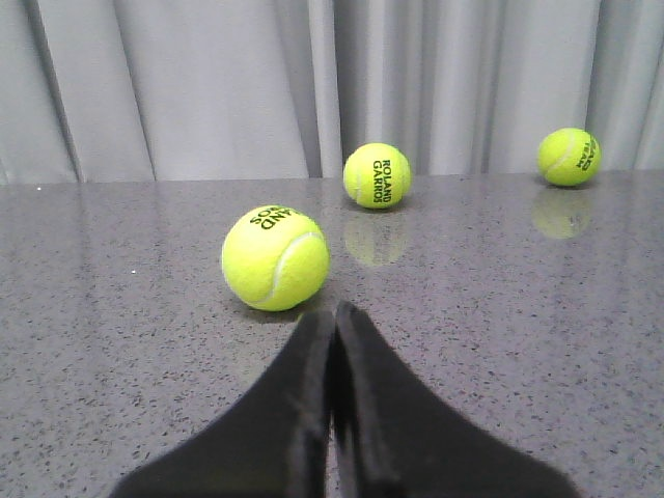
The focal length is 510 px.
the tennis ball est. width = 68 mm.
